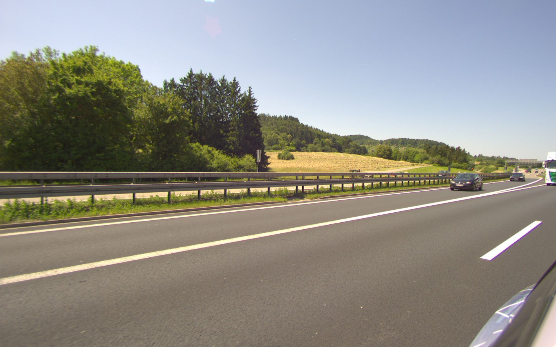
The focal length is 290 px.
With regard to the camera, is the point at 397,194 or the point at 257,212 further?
the point at 397,194

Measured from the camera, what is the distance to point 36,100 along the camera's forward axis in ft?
72.6

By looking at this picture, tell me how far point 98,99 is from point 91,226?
1931cm

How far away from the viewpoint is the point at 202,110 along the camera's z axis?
2257 inches

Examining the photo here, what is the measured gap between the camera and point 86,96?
22803mm

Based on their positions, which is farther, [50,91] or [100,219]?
[50,91]

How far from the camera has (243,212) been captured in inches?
400

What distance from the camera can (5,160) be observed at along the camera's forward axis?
20238 millimetres

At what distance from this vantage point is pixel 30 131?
21.6 m

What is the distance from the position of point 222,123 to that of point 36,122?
40.3 metres

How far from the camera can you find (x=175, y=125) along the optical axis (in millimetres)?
28784

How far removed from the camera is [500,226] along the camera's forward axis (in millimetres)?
7776

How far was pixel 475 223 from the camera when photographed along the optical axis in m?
8.18

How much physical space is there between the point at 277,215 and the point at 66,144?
22.0 metres

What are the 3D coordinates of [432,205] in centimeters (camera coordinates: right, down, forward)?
(695, 149, 1264)

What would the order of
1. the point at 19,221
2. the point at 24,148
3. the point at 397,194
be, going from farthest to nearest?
the point at 24,148
the point at 397,194
the point at 19,221

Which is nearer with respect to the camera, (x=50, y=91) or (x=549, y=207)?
(x=549, y=207)

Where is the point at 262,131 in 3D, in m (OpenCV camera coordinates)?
(-2.73, -8.49, 65.86)

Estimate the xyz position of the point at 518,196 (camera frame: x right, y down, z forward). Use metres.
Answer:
(14.64, 1.51, 17.24)

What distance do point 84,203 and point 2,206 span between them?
6.91 ft

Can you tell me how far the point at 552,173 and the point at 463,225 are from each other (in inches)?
1479

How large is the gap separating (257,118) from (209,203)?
2054 inches

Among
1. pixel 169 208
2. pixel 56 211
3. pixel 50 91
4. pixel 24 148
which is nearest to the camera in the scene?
pixel 56 211
